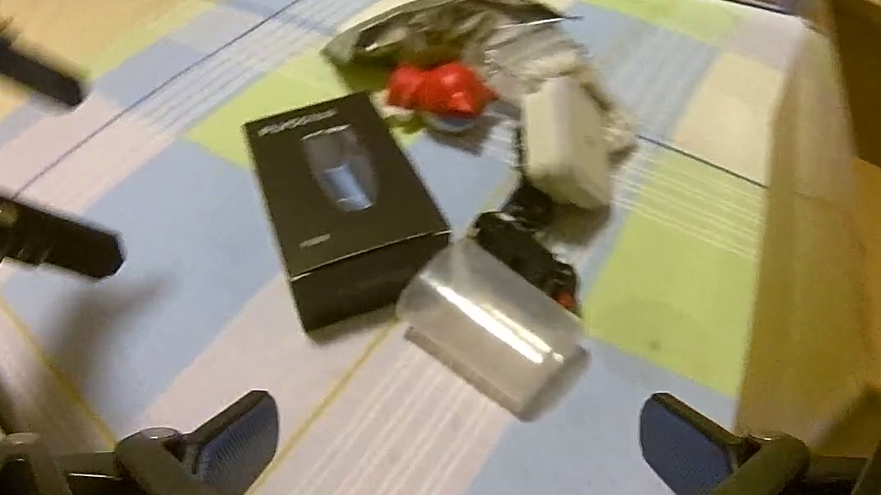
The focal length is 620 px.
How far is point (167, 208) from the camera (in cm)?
35.3
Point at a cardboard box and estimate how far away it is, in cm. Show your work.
Position in the image: (357, 223)
Opposite edges: (272, 228), (422, 182)
Apparent size = sqrt((422 - 272)^2 + (228 - 182)^2) = 157 px
Real size ≈ 7.7 cm
Depth = focal length * real size / apparent size = 620 * 7.7 / 157 = 30.4 cm
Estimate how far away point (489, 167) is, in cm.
38.6
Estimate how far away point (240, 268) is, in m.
0.322
